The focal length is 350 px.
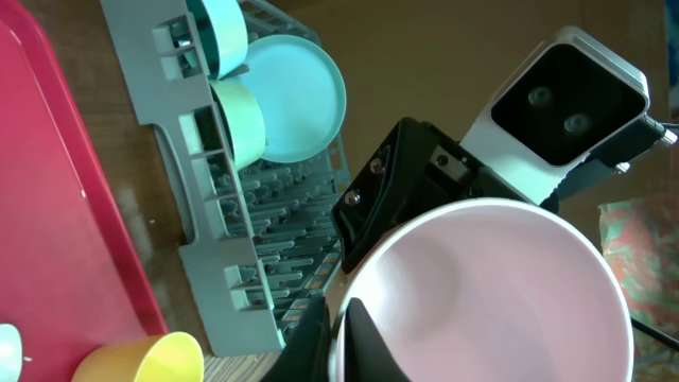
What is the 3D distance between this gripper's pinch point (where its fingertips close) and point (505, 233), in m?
0.057

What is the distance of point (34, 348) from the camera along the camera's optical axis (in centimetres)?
26.5

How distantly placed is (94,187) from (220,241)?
0.455 ft

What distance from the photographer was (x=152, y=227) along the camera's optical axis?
39.0cm

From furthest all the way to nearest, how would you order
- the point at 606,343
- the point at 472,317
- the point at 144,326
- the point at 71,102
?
the point at 144,326, the point at 71,102, the point at 472,317, the point at 606,343

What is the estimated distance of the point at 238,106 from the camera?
37.8 cm

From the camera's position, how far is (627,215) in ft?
7.012

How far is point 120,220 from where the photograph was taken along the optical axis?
0.336 meters

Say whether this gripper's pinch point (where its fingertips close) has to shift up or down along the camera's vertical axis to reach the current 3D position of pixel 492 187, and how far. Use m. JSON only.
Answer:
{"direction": "up", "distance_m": 0.036}

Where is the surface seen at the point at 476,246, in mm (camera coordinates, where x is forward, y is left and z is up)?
(117, -47, -19)

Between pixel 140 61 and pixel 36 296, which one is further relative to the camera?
pixel 140 61

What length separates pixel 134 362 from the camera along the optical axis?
26.1cm

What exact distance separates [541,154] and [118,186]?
0.383m

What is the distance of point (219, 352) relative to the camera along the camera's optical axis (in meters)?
0.447

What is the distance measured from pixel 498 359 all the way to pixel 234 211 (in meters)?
0.345

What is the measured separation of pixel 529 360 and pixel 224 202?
36.8cm

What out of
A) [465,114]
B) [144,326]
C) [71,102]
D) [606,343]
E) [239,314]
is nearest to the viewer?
[606,343]

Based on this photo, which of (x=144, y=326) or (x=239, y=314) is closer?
(x=144, y=326)

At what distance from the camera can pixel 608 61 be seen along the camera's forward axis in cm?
12.9

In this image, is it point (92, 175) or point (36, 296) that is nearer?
point (36, 296)

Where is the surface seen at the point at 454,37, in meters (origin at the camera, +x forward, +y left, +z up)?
(0.777, -0.259, 0.351)

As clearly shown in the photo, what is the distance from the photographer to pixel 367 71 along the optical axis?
84.2 cm

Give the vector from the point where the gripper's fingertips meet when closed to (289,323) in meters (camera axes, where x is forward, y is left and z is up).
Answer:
(0.359, 0.067, -0.139)

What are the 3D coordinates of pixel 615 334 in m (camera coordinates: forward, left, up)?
(0.096, -0.077, -0.040)

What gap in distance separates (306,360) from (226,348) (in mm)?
442

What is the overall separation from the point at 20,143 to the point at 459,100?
2.532 ft

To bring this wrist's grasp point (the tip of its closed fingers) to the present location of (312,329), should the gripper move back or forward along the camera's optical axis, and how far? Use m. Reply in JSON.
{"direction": "back", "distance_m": 0.023}
